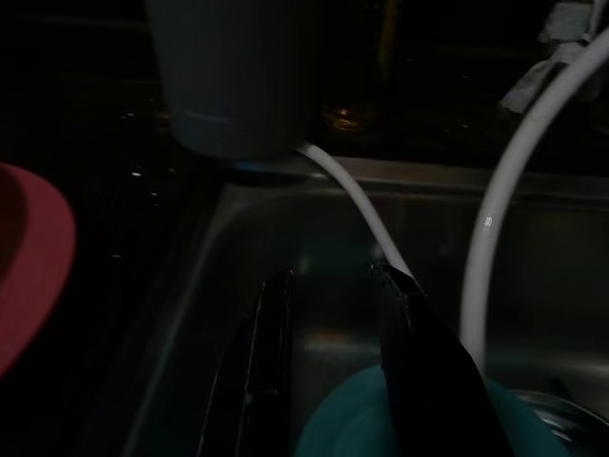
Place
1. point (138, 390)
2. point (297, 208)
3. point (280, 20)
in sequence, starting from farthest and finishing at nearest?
point (297, 208) > point (280, 20) > point (138, 390)

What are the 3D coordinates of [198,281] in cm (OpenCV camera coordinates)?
(-6.3, 3.6, 22.6)

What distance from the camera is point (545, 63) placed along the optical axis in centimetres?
28.8

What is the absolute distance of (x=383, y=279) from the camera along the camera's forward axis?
0.10 meters

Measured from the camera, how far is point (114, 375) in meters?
0.16

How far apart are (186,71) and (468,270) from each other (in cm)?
20.7

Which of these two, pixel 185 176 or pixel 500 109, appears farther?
pixel 500 109

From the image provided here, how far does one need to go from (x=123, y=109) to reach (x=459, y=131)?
0.930 feet

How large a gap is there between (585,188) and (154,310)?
1.027 feet

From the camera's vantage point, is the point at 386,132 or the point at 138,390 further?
the point at 386,132

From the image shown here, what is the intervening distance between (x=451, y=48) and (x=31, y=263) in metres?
0.35

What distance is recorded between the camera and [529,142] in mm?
188

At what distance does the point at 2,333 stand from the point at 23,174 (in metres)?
0.09

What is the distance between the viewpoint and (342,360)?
1.093ft

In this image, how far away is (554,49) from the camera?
301 millimetres

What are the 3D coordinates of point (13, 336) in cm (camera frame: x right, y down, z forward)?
(-10.1, 4.0, 13.3)

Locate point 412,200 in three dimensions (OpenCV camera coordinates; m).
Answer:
(0.081, -0.015, 0.289)

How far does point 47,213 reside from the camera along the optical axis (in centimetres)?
17.8

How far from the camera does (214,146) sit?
10.75 inches

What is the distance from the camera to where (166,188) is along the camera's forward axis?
9.53 inches

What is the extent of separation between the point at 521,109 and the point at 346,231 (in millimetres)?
171

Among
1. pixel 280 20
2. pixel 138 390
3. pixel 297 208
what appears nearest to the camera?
pixel 138 390

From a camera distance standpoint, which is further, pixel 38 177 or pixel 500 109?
pixel 500 109
